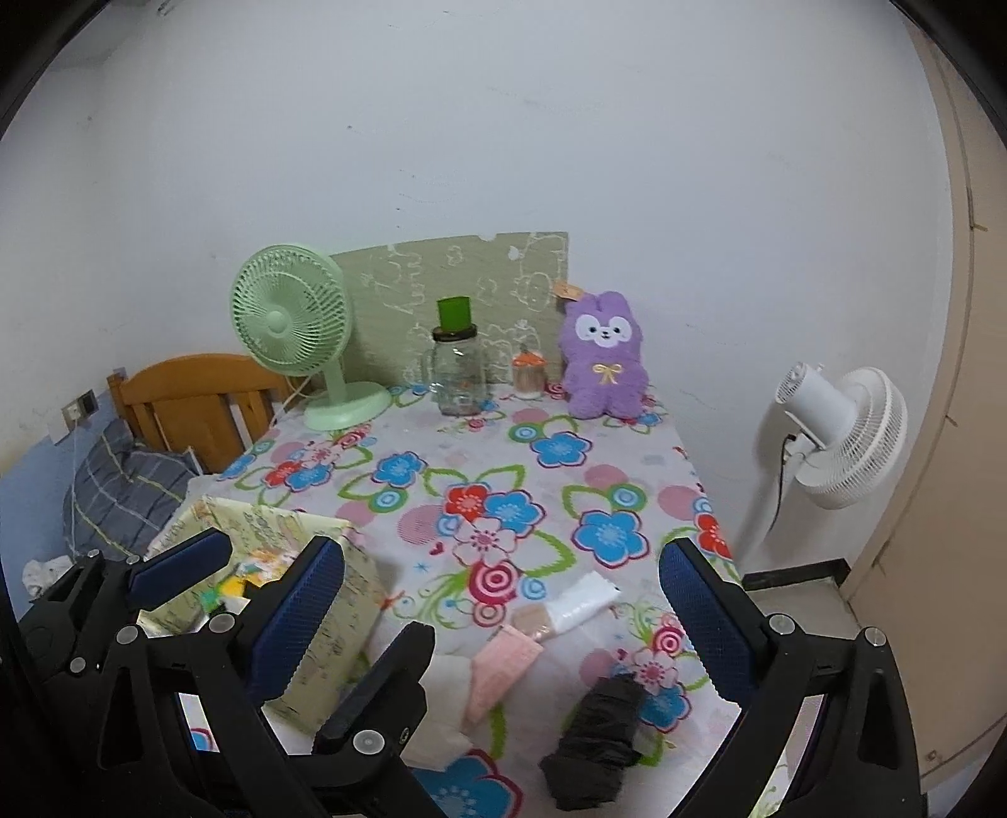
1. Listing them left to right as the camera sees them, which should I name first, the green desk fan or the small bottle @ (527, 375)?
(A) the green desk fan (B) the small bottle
(A) the green desk fan
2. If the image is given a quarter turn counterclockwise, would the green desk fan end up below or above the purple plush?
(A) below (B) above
(A) below
